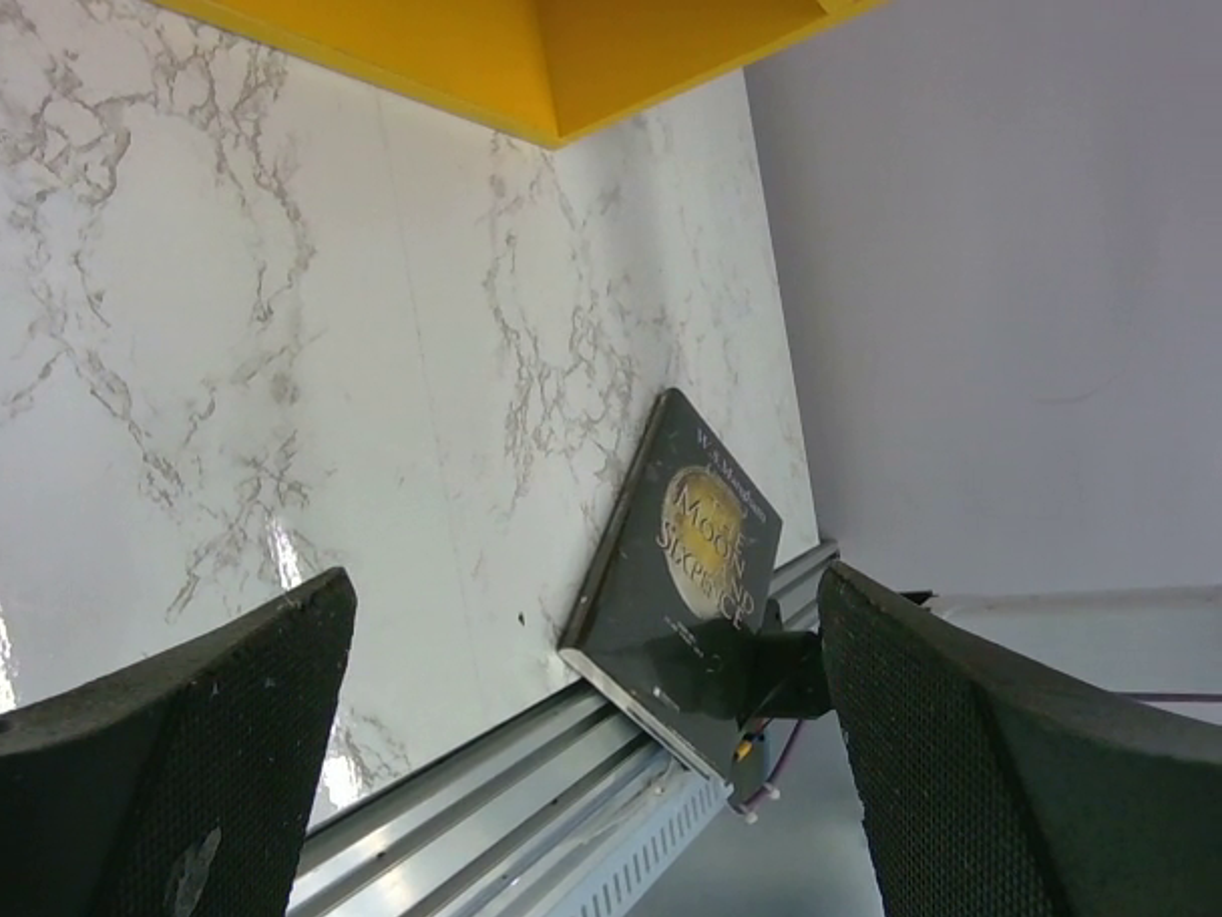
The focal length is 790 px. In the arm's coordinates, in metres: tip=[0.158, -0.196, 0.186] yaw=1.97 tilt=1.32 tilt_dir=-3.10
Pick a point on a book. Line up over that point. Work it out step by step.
Book: at (674, 588)
Spot straight below the gripper: (124, 628)
Error right in the picture ≈ 0.312 m
Error up in the picture ≈ 0.044 m
Picture right, in the arm's axes = (cos(yaw), sin(yaw)) = (cos(1.97), sin(1.97)) = (-0.389, 0.921)
Picture up, in the arm's axes = (-sin(yaw), cos(yaw)) = (-0.921, -0.389)
Move = error right × picture right + error up × picture up = 0.312 × (-0.389, 0.921) + 0.044 × (-0.921, -0.389) = (-0.162, 0.270) m
Target = tip + move = (0.158, -0.196) + (-0.162, 0.270) = (-0.004, 0.074) m
Distance to move = √((-0.162)² + 0.270²) = 0.315 m
Lined up to begin with (within 0.02 m)? 0.315 ≥ 0.02, so no
